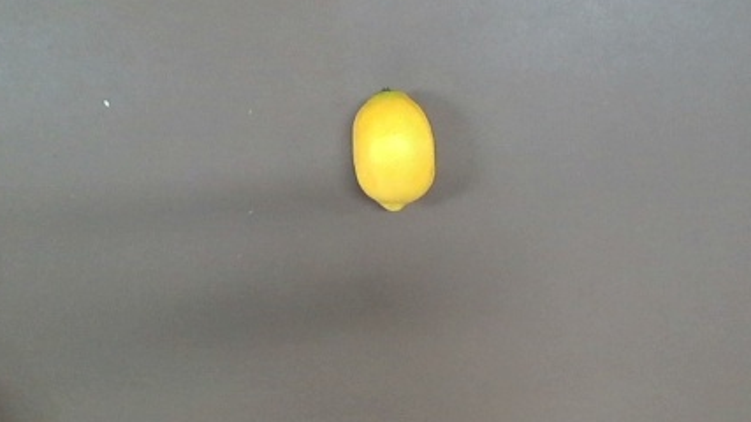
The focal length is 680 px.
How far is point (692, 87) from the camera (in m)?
0.545
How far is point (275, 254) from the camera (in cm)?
57.9
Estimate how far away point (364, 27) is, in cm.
54.3
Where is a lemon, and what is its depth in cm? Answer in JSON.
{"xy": [394, 145], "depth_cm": 49.9}
